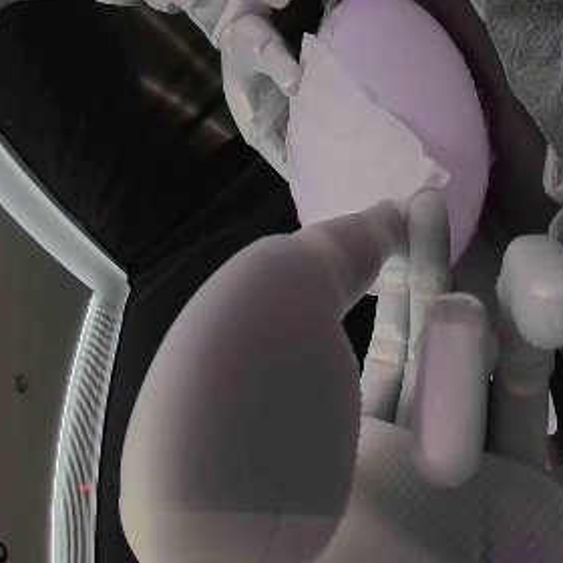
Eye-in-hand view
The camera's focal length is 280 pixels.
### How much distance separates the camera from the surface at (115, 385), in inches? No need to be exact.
46 inches

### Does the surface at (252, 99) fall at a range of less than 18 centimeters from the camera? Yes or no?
No

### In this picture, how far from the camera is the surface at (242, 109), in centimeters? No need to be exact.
26 centimeters

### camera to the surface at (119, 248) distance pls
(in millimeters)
1425 millimeters

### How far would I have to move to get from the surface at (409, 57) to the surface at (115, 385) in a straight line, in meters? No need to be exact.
1.43 meters

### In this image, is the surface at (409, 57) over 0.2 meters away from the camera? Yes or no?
No

